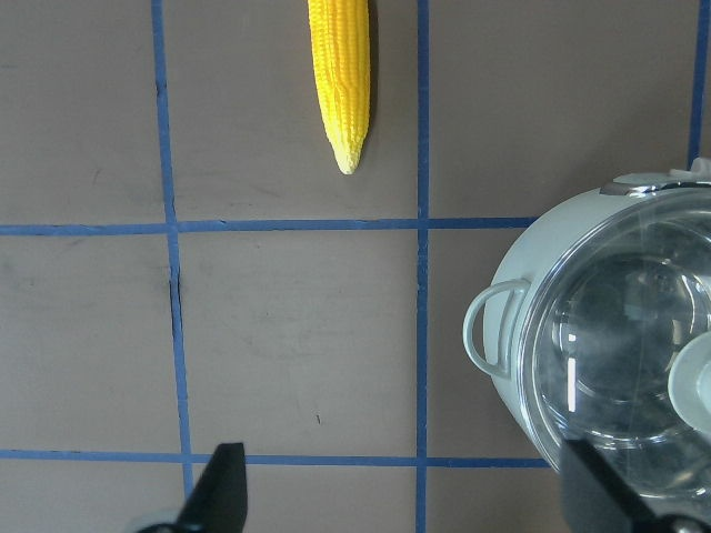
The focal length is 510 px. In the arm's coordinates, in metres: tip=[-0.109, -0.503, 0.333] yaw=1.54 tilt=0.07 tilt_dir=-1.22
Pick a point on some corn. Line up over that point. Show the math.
Corn: at (341, 78)
Going straight down, the gripper lands at: (394, 282)
Gap right in the image ≈ -0.045 m
Gap up in the image ≈ 0.180 m
Image right, in the arm's axes = (cos(yaw), sin(yaw)) = (cos(1.54), sin(1.54)) = (0.031, 1.000)
Image up, in the arm's axes = (-sin(yaw), cos(yaw)) = (-1.000, 0.031)
Move = gap right × image right + gap up × image up = -0.045 × (0.031, 1.000) + 0.180 × (-1.000, 0.031) = (-0.181, -0.039) m
New position = tip + move = (-0.109, -0.503) + (-0.181, -0.039) = (-0.290, -0.542) m
Length of the move = √((-0.181)² + (-0.039)²) = 0.185 m
Lined up to begin with (within 0.02 m)? 0.185 ≥ 0.02, so no
